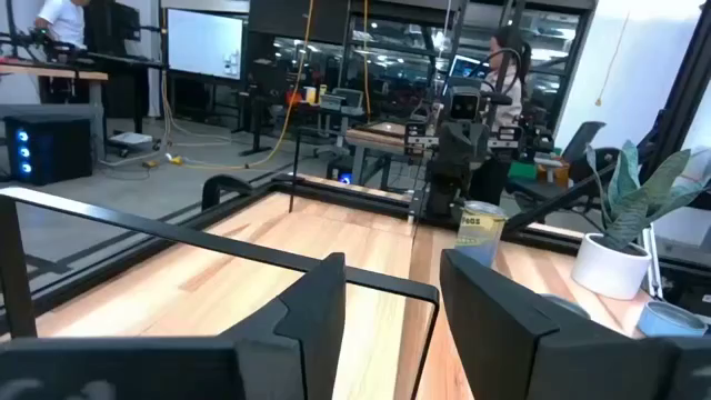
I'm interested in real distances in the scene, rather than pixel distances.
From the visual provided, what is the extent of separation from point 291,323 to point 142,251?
0.470 metres

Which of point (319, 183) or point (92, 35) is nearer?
point (319, 183)

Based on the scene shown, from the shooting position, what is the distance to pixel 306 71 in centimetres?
414.7

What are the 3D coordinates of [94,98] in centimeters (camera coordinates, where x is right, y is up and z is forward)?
(-252.6, 101.7, 340.4)

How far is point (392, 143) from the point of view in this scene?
2110 mm

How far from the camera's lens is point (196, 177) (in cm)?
366.0

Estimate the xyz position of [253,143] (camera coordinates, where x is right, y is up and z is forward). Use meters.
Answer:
(-1.370, 0.791, 4.684)

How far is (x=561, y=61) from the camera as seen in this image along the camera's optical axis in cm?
431.5

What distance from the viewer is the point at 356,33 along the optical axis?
420.5cm

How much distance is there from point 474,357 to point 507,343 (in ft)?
0.055

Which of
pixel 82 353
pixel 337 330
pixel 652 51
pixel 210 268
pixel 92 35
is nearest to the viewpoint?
pixel 82 353

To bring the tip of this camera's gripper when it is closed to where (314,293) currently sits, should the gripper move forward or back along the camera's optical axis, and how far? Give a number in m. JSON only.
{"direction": "back", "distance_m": 0.034}

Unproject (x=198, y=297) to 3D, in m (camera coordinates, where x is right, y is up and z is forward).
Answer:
(-0.178, -0.102, 0.396)

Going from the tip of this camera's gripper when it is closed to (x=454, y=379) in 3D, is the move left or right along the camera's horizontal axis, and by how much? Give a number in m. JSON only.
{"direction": "right", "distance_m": 0.081}

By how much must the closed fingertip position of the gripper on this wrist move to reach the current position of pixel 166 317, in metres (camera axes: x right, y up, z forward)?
(-0.204, -0.094, 0.250)

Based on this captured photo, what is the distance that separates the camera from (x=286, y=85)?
409.2 centimetres

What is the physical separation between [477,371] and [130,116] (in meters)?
5.090

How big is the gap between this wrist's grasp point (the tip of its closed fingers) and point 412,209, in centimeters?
67.0

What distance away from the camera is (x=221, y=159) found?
4391mm

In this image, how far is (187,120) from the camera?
192.50 inches

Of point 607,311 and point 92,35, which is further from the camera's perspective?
point 92,35

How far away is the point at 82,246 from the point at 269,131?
9.360 feet

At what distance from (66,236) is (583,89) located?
509.5 centimetres

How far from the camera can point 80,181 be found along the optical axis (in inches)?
121.10

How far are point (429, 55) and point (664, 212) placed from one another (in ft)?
13.735

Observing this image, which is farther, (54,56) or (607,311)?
(54,56)

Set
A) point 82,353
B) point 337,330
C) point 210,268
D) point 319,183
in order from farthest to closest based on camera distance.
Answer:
point 319,183
point 210,268
point 337,330
point 82,353
